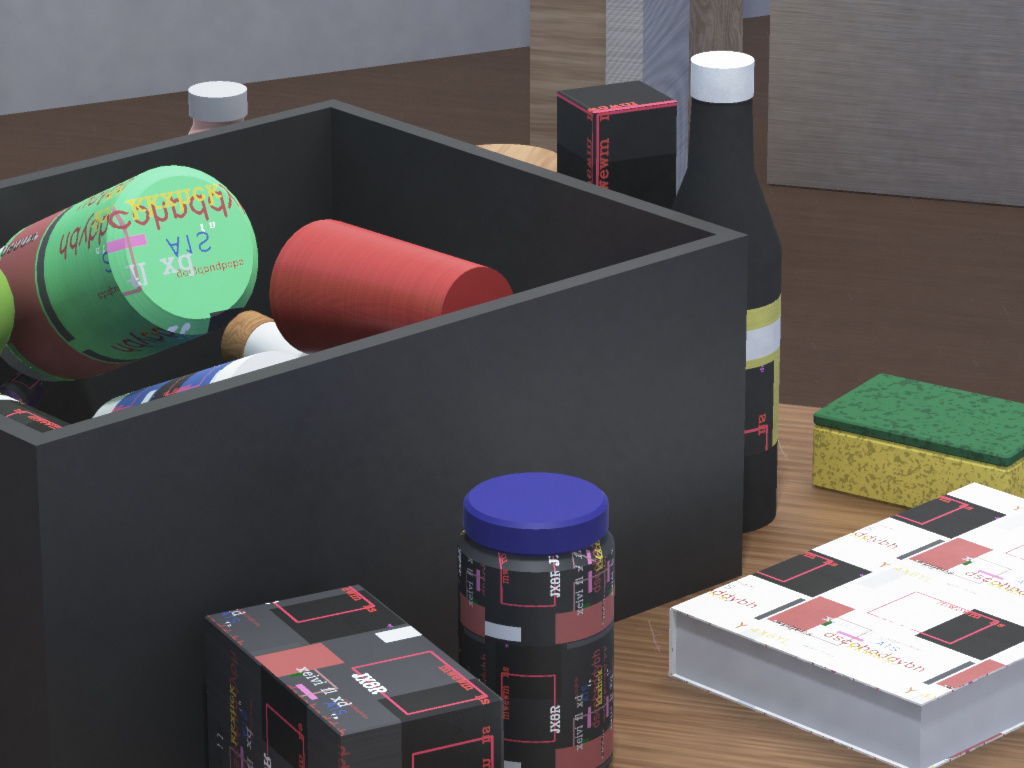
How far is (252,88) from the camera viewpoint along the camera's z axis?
5.843 meters

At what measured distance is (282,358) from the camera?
177.0cm

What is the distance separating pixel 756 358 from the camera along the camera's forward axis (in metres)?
1.946

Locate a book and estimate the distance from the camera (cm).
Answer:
(877, 633), 177.8 cm

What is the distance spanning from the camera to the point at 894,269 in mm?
5075

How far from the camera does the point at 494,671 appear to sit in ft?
5.527

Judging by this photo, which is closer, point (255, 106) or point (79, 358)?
point (79, 358)

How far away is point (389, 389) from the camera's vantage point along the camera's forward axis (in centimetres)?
173.9

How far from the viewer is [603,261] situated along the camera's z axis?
76.05 inches

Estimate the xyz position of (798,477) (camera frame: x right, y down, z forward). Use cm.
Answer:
(14.4, 4.7, 204.4)

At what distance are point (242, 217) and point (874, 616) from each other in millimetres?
336

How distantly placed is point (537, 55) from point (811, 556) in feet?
10.137

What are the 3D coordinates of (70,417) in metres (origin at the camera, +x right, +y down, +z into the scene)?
(-0.218, 0.017, 2.001)

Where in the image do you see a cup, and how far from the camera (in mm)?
(367, 285), 1865 mm

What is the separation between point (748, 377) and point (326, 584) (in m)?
0.294

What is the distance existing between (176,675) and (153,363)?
356 millimetres

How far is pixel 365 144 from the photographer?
6.721 ft

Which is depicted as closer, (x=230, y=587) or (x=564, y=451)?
(x=230, y=587)

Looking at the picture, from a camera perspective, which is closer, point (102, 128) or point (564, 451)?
point (564, 451)
